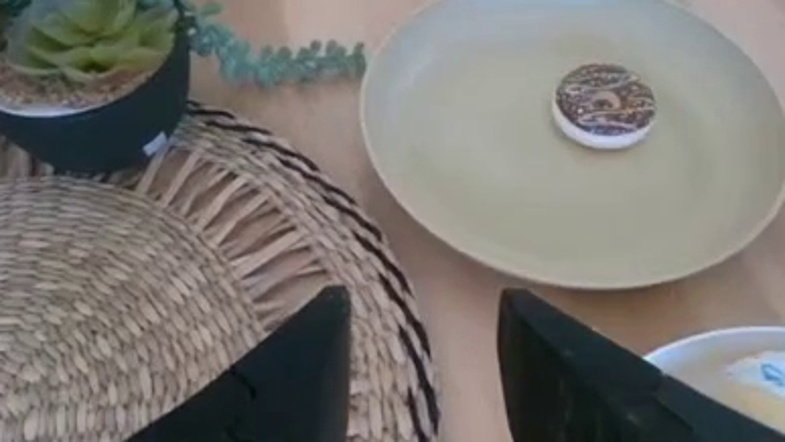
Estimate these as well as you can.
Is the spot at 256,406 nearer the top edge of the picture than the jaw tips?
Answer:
No.
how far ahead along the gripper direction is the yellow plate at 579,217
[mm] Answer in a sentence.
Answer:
Depth-wise, along the approach, the yellow plate at 579,217 lies in front of the fingers by 183 mm.
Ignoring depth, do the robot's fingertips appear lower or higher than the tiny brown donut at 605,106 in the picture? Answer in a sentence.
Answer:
The robot's fingertips are lower in the picture.
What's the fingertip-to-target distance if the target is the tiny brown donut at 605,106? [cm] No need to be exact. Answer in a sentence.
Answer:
Measured at the fingertips, my distance to the tiny brown donut at 605,106 is 25 cm.
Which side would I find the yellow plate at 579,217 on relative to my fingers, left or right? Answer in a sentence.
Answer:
For alignment with the yellow plate at 579,217, the direction of travel is right.
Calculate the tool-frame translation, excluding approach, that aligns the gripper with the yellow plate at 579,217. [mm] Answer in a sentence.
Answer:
Aligning the claw with the yellow plate at 579,217 in the gripper's own frame takes 87 mm right and 47 mm down.
